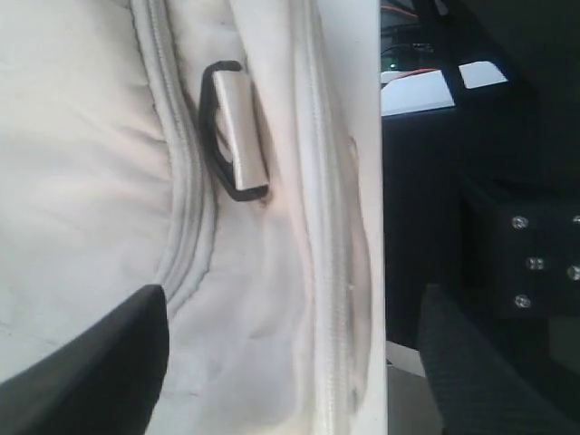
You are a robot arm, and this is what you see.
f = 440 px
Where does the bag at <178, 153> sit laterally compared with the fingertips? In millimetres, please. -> Left by 43 mm.
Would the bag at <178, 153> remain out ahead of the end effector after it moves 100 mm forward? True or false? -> False.
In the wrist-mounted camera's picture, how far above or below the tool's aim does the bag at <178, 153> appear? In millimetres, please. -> Up by 28 mm.
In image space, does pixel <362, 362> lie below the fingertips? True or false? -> True.
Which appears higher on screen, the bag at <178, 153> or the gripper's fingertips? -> The bag at <178, 153>.
